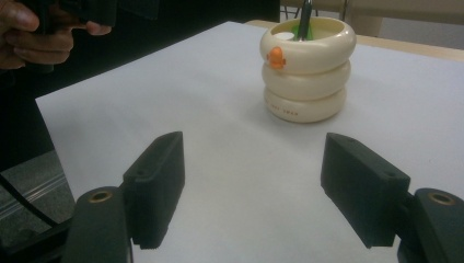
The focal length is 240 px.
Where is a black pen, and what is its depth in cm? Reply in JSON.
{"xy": [303, 29], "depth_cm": 26.5}
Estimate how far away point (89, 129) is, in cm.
34.9
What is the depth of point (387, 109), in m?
0.288
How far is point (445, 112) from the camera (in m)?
0.269
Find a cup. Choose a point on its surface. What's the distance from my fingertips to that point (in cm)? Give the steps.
Where the fingertips would meet: pixel (250, 150), depth ≈ 11.2 cm
Cup: pixel (306, 66), depth ≈ 23.6 cm
Ahead = object depth − fingertip depth = 23.6 − 11.2 = 12.4 cm
Right of the fingertips ≈ 6.7 cm
Down from the fingertips ≈ -7.4 cm
Distance = √(ahead² + right² + down²) = √(12.4² + 6.7² + (-7.4)²) = 15.9 cm
